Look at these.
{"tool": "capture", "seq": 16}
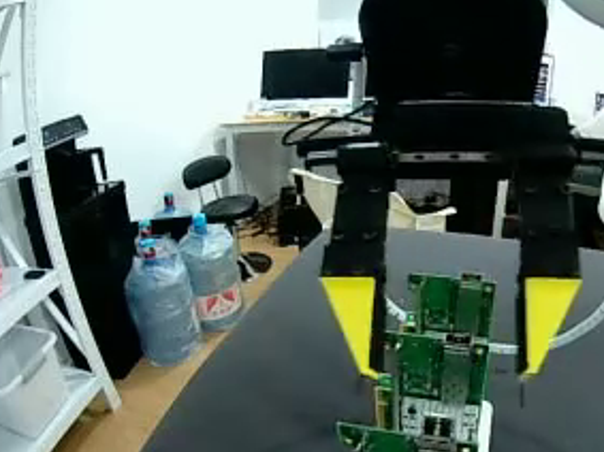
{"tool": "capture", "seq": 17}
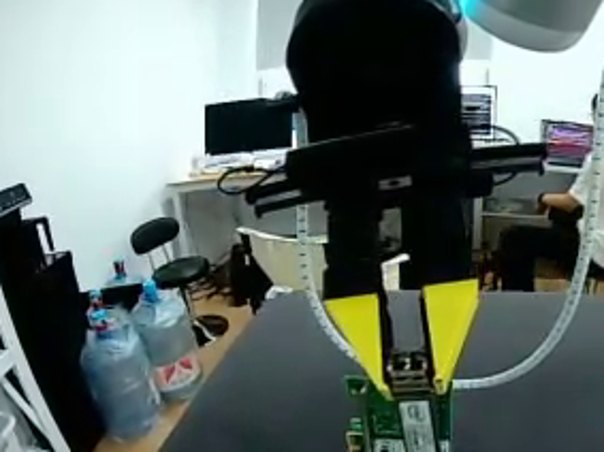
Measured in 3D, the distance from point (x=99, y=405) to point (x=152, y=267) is 1.092 metres.
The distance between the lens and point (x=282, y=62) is 3.211 metres.
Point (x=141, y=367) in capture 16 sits 1.776 metres from the camera.
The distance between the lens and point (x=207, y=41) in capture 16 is 2.607 metres.
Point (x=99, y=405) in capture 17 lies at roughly 1.580 metres from the camera.
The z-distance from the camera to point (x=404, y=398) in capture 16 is 0.257 metres.
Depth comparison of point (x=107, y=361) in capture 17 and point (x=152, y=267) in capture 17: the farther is point (x=152, y=267) in capture 17.
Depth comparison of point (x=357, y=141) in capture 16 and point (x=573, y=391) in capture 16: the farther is point (x=573, y=391) in capture 16.
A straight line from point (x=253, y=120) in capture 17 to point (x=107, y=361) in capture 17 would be 1.966 metres long.
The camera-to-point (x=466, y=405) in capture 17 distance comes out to 0.414 metres.
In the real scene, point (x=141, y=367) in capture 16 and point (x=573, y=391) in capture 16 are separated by 1.761 metres, point to point.
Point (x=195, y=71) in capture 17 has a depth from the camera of 3.069 metres.
